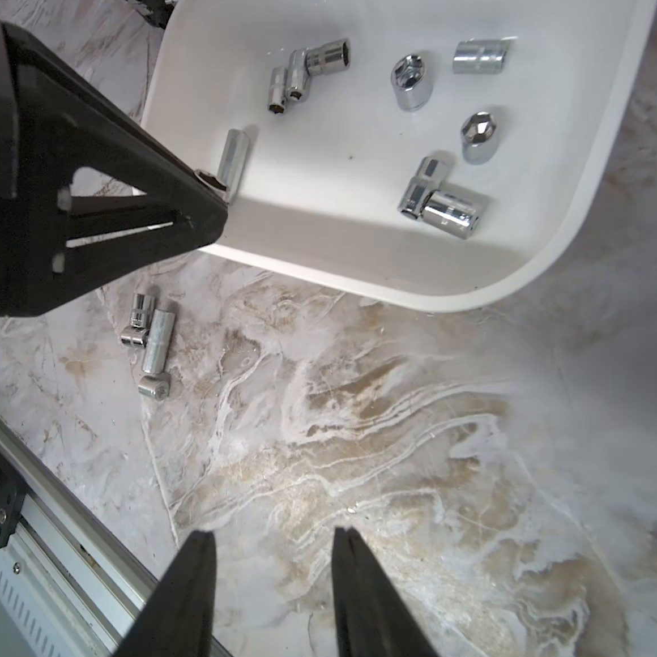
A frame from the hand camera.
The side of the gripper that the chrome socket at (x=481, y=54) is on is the right.
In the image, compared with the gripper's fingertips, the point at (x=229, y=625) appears lower.
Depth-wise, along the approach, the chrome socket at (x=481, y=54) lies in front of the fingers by 0.185 meters.
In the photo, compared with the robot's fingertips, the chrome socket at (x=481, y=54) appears higher.
